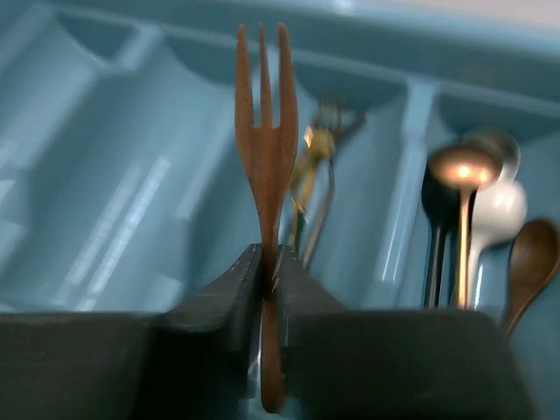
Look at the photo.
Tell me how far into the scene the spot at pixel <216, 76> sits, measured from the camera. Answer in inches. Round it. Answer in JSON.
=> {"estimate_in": 12}
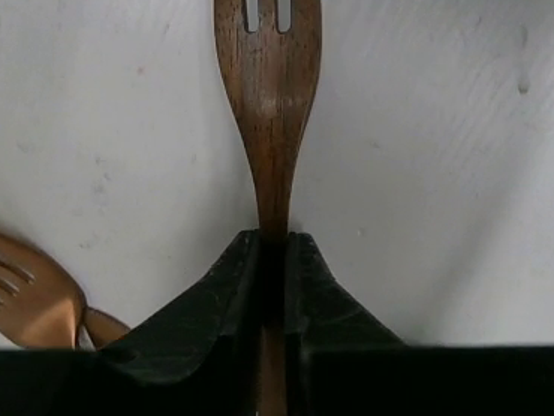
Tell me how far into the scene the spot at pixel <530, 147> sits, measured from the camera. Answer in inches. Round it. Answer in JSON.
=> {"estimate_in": 5}
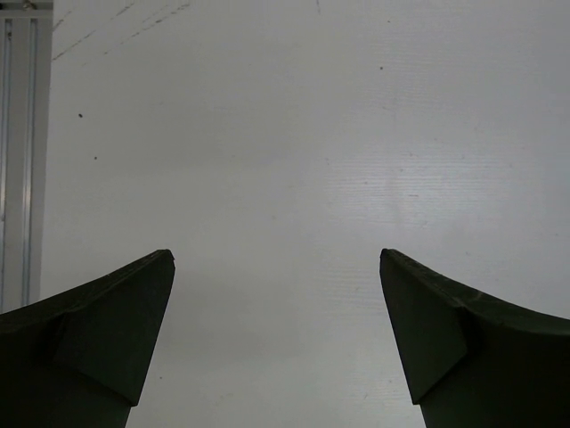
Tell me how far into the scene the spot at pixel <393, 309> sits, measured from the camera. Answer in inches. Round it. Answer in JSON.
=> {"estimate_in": 5}
